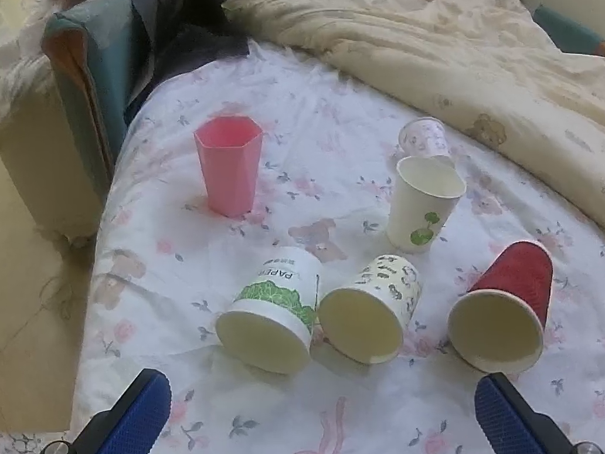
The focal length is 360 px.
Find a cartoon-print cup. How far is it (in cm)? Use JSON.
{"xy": [363, 316], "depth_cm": 25.5}
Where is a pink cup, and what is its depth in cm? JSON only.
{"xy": [233, 179], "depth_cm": 33.6}
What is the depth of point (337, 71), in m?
0.637
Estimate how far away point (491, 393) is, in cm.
9.7
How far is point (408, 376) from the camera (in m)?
0.282
